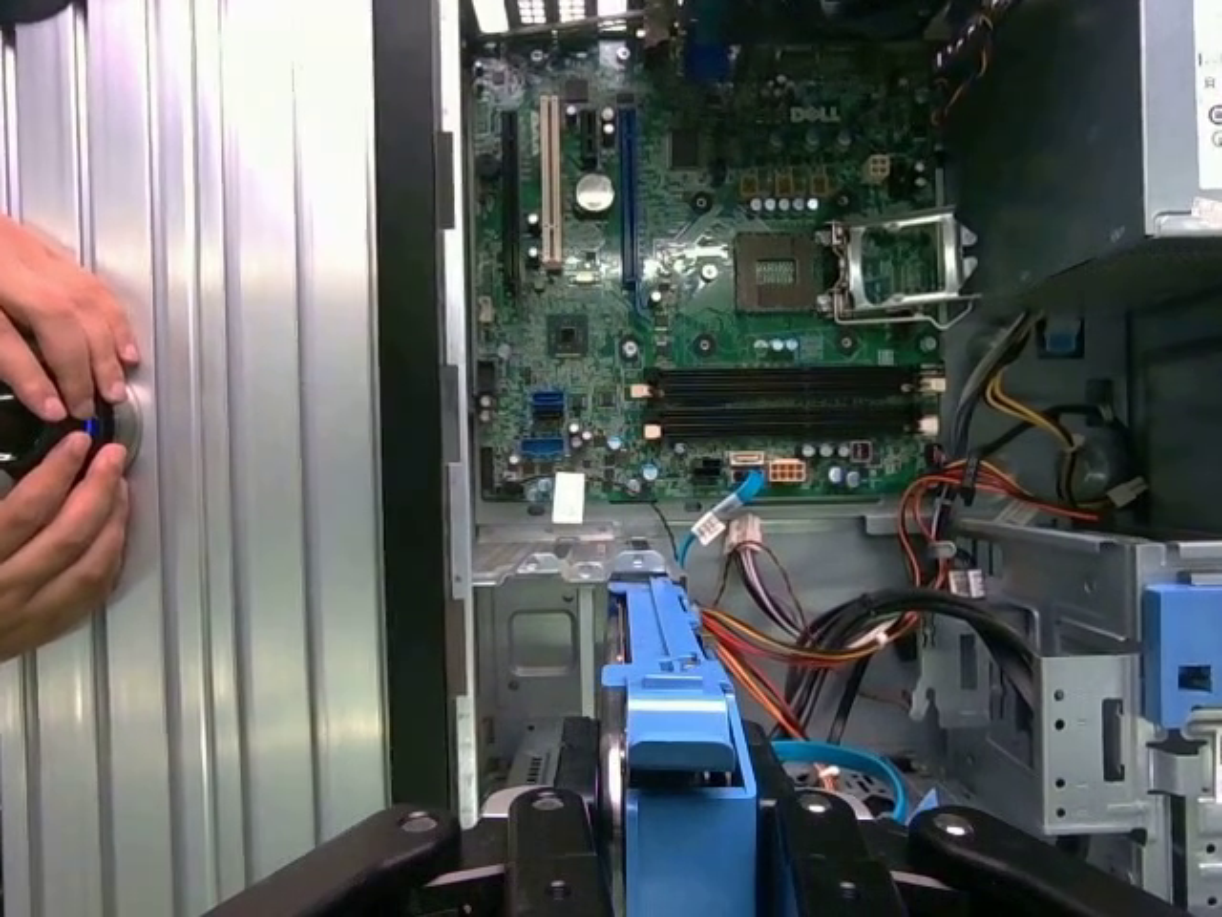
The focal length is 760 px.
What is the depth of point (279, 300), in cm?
41.5
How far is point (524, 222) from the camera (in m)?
0.39
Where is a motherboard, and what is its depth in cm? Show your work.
Position in the image: (663, 348)
Edge pixels: (702, 62), (707, 496)
Apparent size = √((707 − 702)² + (496 − 62)²) = 434 px
True size ≈ 22.9 cm
Distance = focal length × true size / apparent size = 760 × 22.9 / 434 = 40.1 cm
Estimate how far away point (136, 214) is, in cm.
41.4
